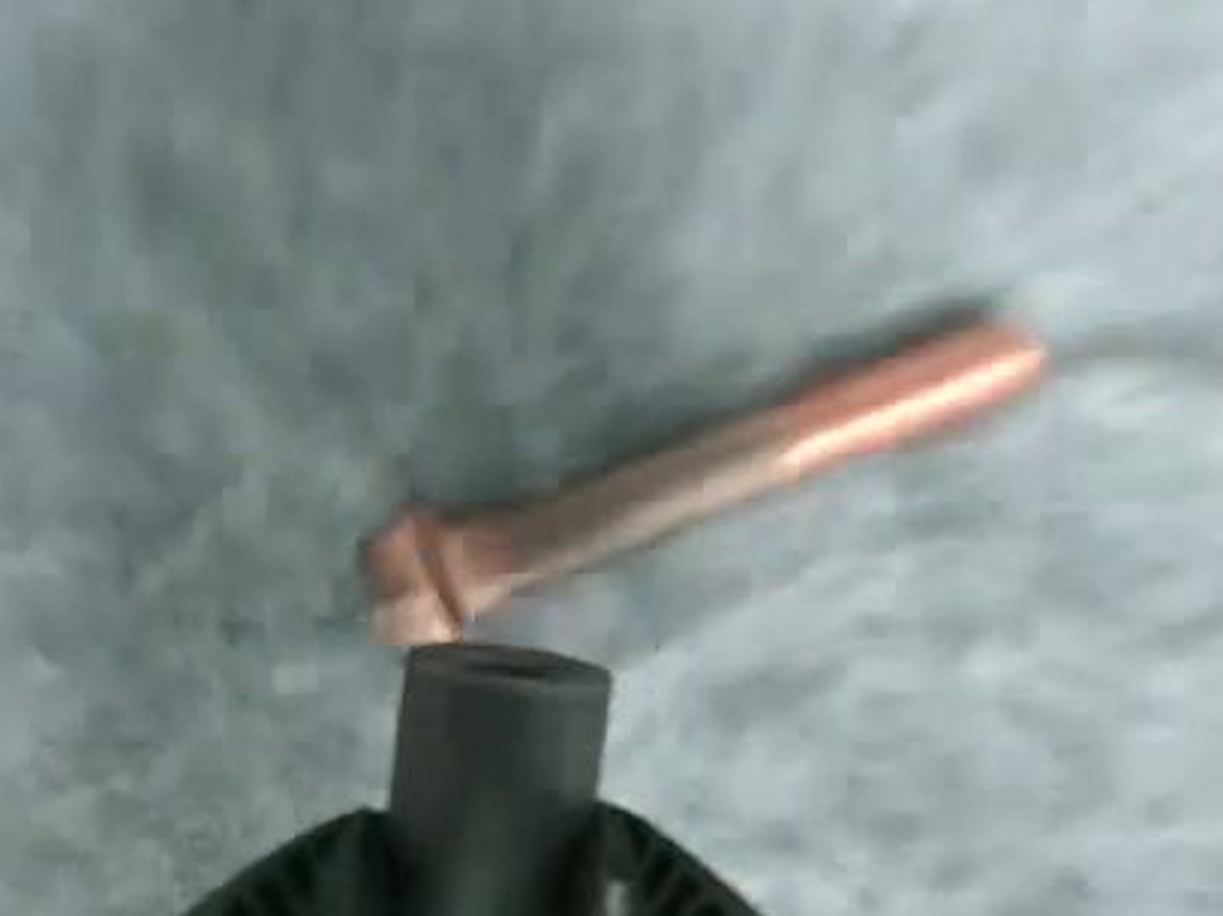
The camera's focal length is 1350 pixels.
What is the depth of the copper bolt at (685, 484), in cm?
14.2
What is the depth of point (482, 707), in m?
0.118
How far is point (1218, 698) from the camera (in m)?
0.151
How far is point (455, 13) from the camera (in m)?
0.145
